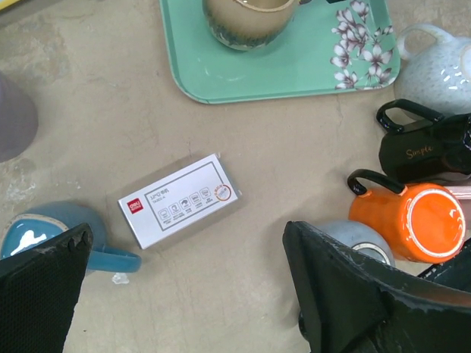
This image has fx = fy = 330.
If the beige glazed ceramic mug @ 248,14 were spun around to face directly away from the speckled white mug @ 449,80, which side of the picture would it be facing, left or right?
Answer: left
If this photo were mirrored left to right, would the speckled white mug @ 449,80 end up on the left half?
Answer: yes
If the gripper and the beige glazed ceramic mug @ 248,14 were listed in the camera's left-to-right order, would the beige glazed ceramic mug @ 248,14 come last?
Answer: yes
